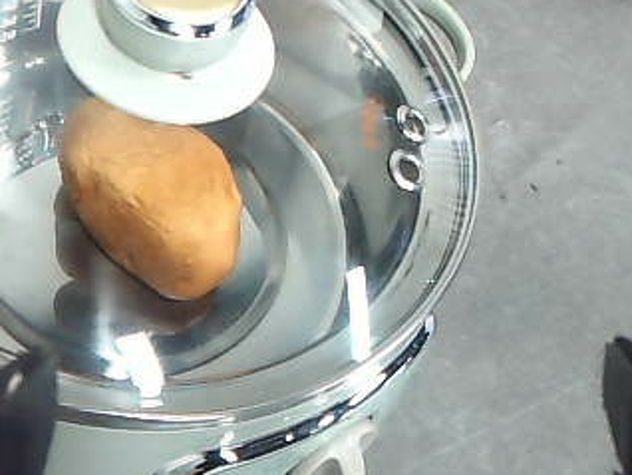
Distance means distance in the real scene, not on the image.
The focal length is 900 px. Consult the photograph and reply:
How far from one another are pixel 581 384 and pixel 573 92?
21.3cm

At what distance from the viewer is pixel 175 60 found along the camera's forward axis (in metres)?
0.278

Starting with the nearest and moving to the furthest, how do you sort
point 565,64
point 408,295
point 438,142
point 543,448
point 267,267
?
point 408,295 → point 438,142 → point 267,267 → point 543,448 → point 565,64

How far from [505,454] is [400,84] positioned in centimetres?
19.0

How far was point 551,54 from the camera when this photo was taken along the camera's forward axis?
23.97 inches

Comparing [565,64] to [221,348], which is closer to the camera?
[221,348]

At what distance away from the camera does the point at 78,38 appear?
0.285 meters

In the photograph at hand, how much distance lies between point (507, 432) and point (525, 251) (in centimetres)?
10.9

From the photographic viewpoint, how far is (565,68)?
0.605 m

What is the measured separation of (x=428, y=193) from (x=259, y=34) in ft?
0.299

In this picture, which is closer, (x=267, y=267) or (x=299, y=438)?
(x=299, y=438)

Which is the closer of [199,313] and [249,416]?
[249,416]

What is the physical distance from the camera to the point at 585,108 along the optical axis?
23.16 inches

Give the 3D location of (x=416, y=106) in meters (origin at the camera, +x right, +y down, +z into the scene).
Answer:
(0.041, -0.054, 0.365)

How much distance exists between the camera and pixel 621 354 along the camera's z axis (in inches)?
4.79

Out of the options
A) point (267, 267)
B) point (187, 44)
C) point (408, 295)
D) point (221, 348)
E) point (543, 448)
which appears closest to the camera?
point (187, 44)

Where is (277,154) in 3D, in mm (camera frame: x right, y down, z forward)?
(-19, -41, 441)

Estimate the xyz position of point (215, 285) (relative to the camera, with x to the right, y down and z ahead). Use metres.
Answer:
(-0.040, 0.019, 0.368)

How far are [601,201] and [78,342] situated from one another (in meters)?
0.326

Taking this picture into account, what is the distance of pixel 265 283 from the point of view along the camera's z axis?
0.415 m

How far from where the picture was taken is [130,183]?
33.7 centimetres

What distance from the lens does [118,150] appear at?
1.102 ft

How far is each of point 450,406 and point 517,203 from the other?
0.140 metres
